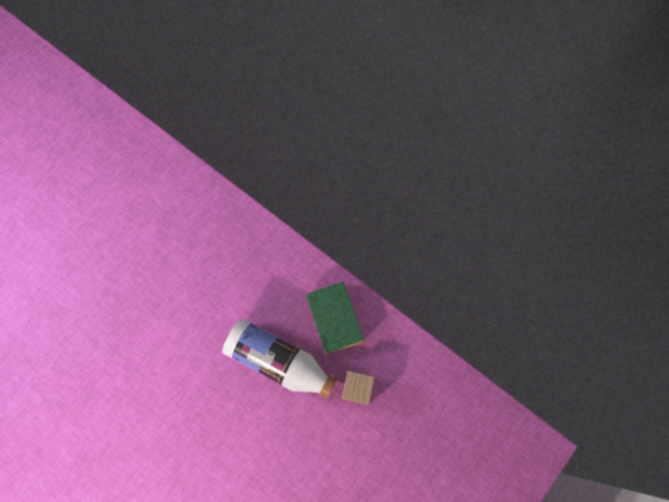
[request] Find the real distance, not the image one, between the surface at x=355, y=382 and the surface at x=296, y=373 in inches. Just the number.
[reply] 3.2
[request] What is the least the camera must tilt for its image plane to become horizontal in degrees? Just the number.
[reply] 15
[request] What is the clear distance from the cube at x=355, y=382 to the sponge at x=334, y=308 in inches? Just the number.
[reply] 1.3
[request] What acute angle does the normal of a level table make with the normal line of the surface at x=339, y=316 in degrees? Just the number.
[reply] 0
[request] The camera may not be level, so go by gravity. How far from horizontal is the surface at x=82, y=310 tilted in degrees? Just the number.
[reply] 0
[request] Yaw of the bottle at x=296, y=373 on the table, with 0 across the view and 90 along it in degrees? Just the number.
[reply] 28
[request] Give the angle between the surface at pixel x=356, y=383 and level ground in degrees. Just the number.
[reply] 0
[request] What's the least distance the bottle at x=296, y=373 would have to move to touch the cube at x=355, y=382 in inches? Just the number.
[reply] 0.5
